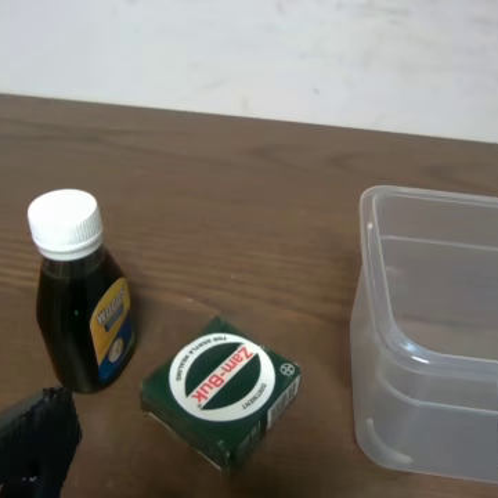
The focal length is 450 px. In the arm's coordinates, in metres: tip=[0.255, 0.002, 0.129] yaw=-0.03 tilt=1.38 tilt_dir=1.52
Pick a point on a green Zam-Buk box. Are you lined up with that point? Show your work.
Green Zam-Buk box: at (217, 393)
Spot straight below the gripper: below the image
Gap right in the image ≈ -0.019 m
Gap up in the image ≈ 0.083 m
Image right, in the arm's axes = (cos(yaw), sin(yaw)) = (cos(-0.03), sin(-0.03)) = (1.000, -0.030)
Image up, in the arm's axes = (-sin(yaw), cos(yaw)) = (0.030, 1.000)
Move = gap right × image right + gap up × image up = -0.019 × (1.000, -0.030) + 0.083 × (0.030, 1.000) = (-0.017, 0.084) m
New position = tip + move = (0.255, 0.002) + (-0.017, 0.084) = (0.238, 0.086) m
Distance to move = √((-0.017)² + 0.084²) = 0.086 m
Lined up (within 0.02 m)? 0.086 ≥ 0.02, so no
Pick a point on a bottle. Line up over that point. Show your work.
Bottle: at (83, 299)
Spot straight below the gripper: below the image
Gap right in the image ≈ -0.086 m
Gap up in the image ≈ 0.100 m
Image right, in the arm's axes = (cos(yaw), sin(yaw)) = (cos(-0.03), sin(-0.03)) = (1.000, -0.030)
Image up, in the arm's axes = (-sin(yaw), cos(yaw)) = (0.030, 1.000)
Move = gap right × image right + gap up × image up = -0.086 × (1.000, -0.030) + 0.100 × (0.030, 1.000) = (-0.083, 0.103) m
New position = tip + move = (0.255, 0.002) + (-0.083, 0.103) = (0.172, 0.105) m
Distance to move = √((-0.083)² + 0.103²) = 0.132 m
Lined up before moving (within 0.02 m)? 0.132 ≥ 0.02, so no
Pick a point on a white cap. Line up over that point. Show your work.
White cap: at (61, 213)
Spot straight below the gripper: below the image
Gap right in the image ≈ -0.094 m
Gap up in the image ≈ 0.113 m
Image right, in the arm's axes = (cos(yaw), sin(yaw)) = (cos(-0.03), sin(-0.03)) = (1.000, -0.030)
Image up, in the arm's axes = (-sin(yaw), cos(yaw)) = (0.030, 1.000)
Move = gap right × image right + gap up × image up = -0.094 × (1.000, -0.030) + 0.113 × (0.030, 1.000) = (-0.091, 0.116) m
New position = tip + move = (0.255, 0.002) + (-0.091, 0.116) = (0.164, 0.118) m
Distance to move = √((-0.091)² + 0.116²) = 0.147 m
Lined up before moving (within 0.02 m)? 0.147 ≥ 0.02, so no
